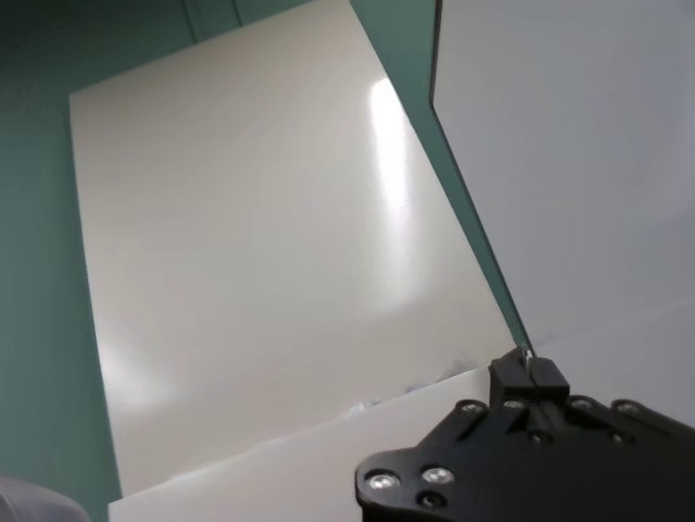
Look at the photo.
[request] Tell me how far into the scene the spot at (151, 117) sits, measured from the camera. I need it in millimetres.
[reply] Close to 1665 mm.
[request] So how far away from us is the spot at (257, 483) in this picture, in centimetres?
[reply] Around 106.1 cm.
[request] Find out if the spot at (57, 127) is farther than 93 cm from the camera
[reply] Yes
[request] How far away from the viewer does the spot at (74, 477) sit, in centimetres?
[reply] Depth: 135.9 cm.
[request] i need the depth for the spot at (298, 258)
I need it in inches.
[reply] It's 53.4 in away.
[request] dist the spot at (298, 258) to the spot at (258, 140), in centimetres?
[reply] I get 34.4 cm.
